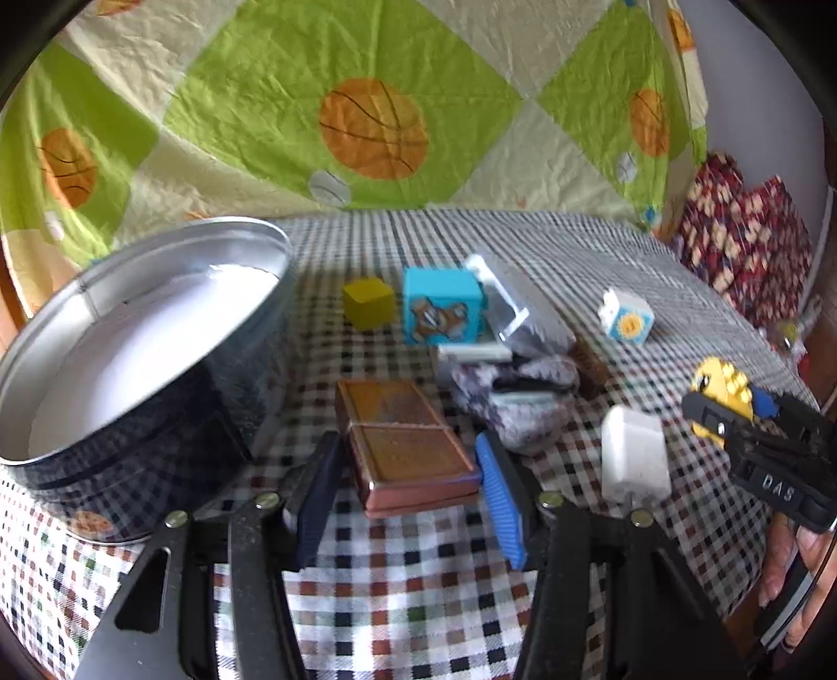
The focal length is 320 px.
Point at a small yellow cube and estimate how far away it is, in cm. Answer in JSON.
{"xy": [368, 302], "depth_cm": 20.9}
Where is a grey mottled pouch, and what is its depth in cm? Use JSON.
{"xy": [516, 403], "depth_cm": 13.5}
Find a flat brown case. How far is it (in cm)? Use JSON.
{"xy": [408, 445], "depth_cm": 11.2}
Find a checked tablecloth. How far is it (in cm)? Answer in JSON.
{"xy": [419, 602], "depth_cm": 9.3}
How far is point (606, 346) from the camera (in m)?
0.220
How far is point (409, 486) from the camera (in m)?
0.097
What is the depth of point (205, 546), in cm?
6.0
